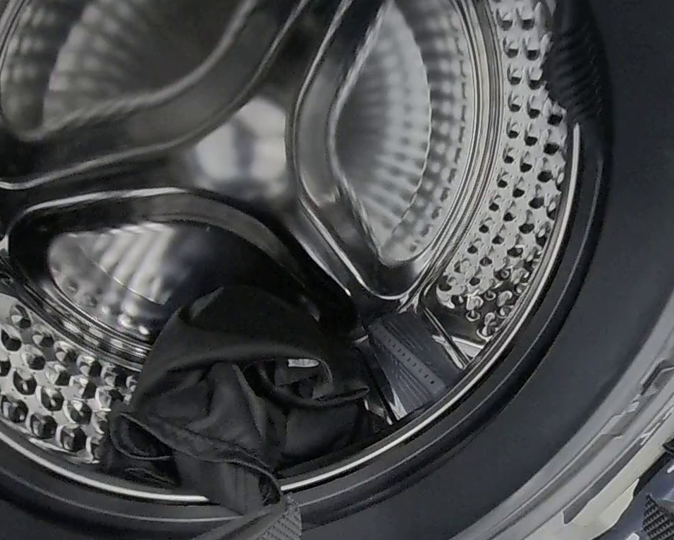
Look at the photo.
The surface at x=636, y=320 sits 4.5 inches from the camera.
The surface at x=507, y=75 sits 12.0 inches from the camera.
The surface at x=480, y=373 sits 8.2 inches from the camera.
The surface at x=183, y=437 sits 7.9 inches from the camera.
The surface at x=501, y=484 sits 6.2 inches from the camera.
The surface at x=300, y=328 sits 10.8 inches from the camera.
